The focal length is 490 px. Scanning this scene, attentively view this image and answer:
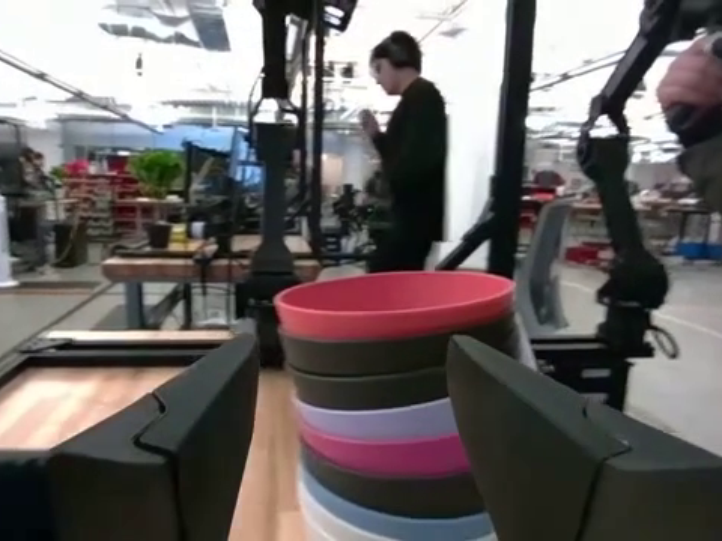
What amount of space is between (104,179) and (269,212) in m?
5.45

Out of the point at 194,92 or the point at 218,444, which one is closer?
the point at 218,444

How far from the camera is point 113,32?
4.71m

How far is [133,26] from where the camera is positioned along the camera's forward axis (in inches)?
184.77

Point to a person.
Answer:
[412,151]

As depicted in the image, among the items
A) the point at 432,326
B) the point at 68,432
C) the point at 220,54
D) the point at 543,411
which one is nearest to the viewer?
the point at 543,411

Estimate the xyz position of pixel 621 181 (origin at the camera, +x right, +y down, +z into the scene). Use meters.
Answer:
(0.433, -0.149, 0.852)

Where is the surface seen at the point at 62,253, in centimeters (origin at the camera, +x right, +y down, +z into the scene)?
(-333.5, -19.5, 514.4)

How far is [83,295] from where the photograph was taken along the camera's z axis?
14.145 ft

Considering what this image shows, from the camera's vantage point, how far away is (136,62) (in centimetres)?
494.5

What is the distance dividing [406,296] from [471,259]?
0.49 metres

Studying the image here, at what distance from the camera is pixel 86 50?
484.1cm

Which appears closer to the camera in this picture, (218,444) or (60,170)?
(218,444)

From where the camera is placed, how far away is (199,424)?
0.214 feet

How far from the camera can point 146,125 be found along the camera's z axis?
17.438 feet

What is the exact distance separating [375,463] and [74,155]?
6.17 m

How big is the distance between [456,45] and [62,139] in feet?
14.22

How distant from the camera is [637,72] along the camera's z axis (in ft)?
2.54
